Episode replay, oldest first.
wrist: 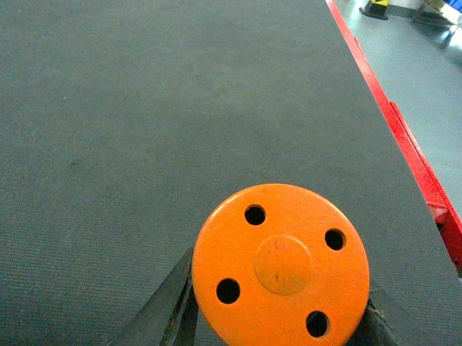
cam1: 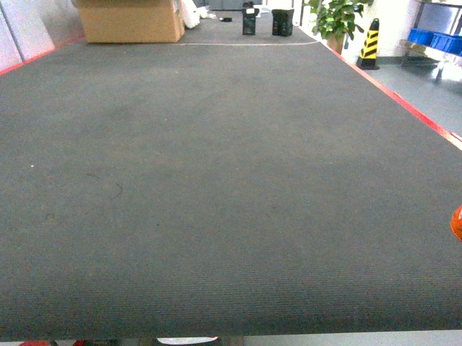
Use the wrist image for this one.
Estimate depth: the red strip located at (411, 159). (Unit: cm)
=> Maybe 38.9 centimeters.
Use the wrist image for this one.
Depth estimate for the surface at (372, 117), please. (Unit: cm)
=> Estimated at 43.7 centimeters.
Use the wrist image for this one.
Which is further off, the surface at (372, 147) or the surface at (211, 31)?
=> The surface at (211, 31), by depth.
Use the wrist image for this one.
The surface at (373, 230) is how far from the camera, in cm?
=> It's roughly 29.1 centimeters from the lens.
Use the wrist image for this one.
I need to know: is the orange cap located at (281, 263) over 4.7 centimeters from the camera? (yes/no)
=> Yes
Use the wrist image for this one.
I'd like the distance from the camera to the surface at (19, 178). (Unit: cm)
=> It's roughly 26.5 centimeters from the lens.
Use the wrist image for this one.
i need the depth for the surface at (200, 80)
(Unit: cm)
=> Its depth is about 42.7 centimeters.
